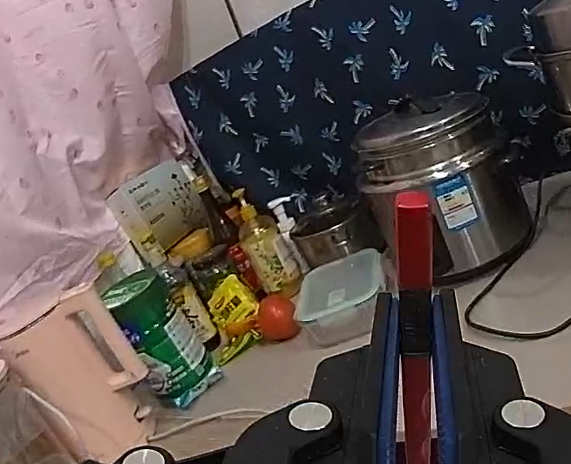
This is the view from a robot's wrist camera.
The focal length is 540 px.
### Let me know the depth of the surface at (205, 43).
~1265mm.

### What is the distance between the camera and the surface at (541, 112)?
~924mm.

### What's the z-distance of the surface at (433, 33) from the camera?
~922mm.

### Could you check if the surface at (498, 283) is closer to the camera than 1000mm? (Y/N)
Y.

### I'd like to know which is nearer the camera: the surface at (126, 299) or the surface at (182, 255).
The surface at (126, 299).

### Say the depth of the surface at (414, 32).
~936mm.

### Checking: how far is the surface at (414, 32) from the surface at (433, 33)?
~37mm.

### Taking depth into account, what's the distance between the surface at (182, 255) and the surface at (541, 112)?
~775mm.

